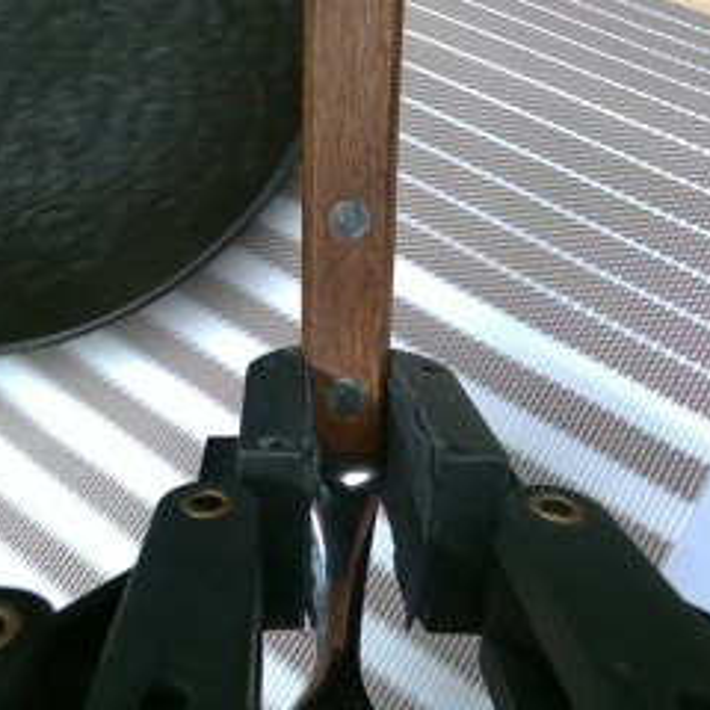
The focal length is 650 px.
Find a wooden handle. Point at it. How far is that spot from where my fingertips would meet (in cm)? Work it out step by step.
Where the fingertips would meet: at (330, 392), depth ≈ 11.2 cm
Wooden handle: at (353, 36), depth ≈ 8.0 cm
Ahead = object depth - fingertip depth = 8.0 - 11.2 = -3.2 cm
Right of the fingertips ≈ 0.0 cm
Down from the fingertips ≈ -4.6 cm
Total distance = sqrt(ahead^2 + right^2 + down^2) = sqrt((-3.2)^2 + 0.0^2 + (-4.6)^2) = 5.6 cm
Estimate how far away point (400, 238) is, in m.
0.201
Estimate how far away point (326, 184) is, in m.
0.083
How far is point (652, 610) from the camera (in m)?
0.052
